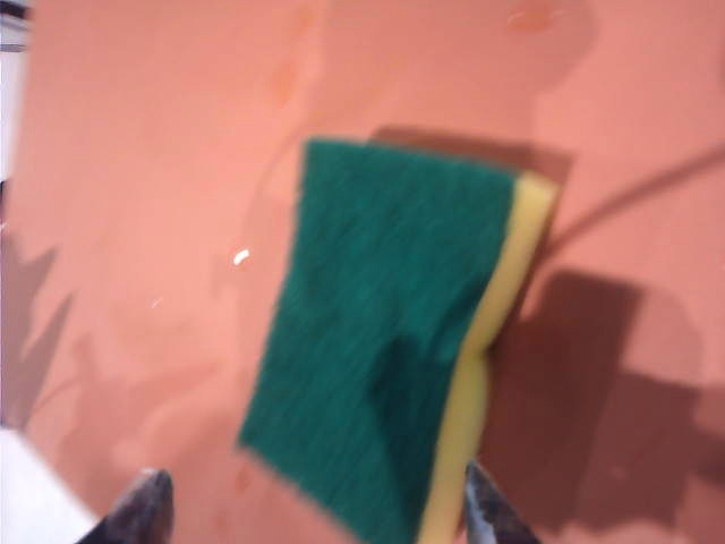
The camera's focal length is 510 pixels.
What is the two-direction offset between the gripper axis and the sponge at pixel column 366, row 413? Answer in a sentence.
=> Aligning the claw with the sponge at pixel column 366, row 413 in gripper coordinates takes 0.7 cm to the right and 2.4 cm down.
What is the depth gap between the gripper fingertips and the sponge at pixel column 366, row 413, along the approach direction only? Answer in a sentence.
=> Moving straight along its axis, the tool tip reaches the level of the sponge at pixel column 366, row 413 after 3.7 cm.
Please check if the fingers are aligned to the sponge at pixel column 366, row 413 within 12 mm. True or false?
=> false
